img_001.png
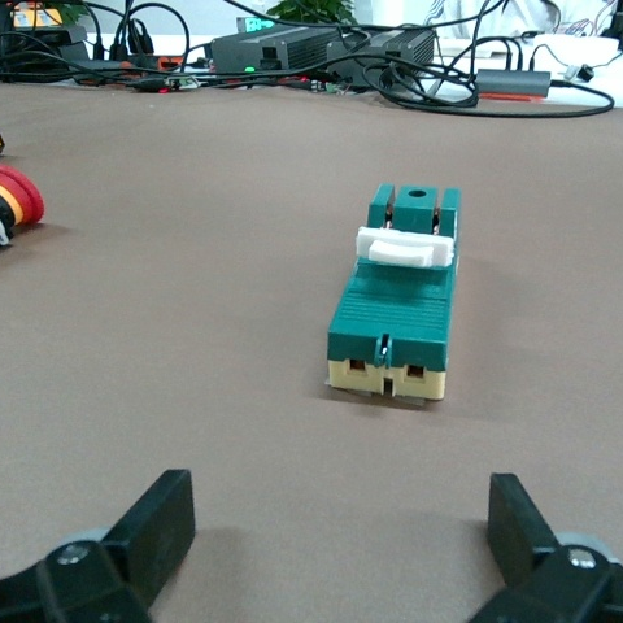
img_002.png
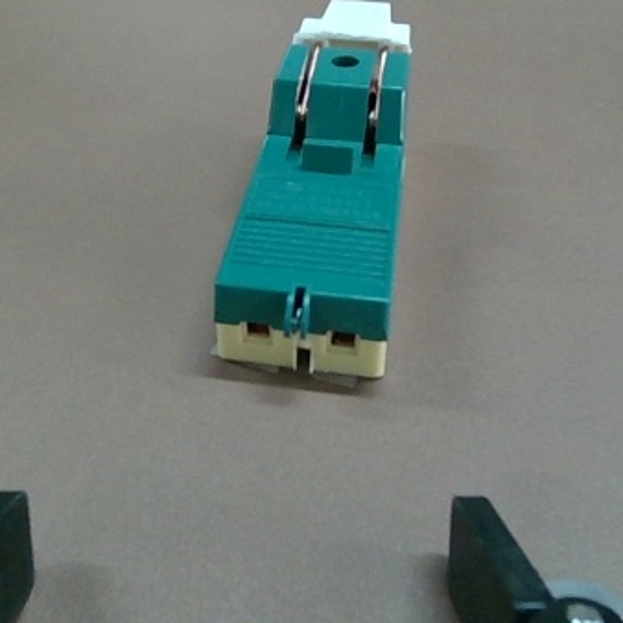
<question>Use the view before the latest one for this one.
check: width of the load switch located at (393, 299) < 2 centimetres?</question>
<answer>No.</answer>
